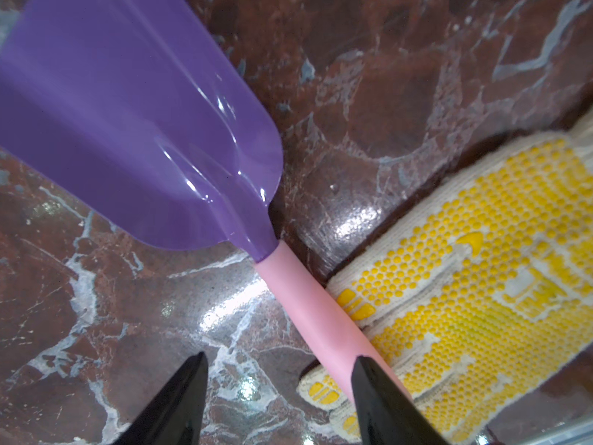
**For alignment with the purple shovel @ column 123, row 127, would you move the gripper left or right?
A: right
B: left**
B

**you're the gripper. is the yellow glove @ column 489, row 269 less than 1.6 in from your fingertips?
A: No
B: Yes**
A

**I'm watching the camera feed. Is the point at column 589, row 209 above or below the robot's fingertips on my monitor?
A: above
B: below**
A

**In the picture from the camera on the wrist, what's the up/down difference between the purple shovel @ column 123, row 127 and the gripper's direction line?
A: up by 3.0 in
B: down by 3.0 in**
A

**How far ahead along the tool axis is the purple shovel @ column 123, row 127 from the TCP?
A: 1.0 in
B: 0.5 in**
A

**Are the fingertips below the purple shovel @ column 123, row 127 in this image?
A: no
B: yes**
B

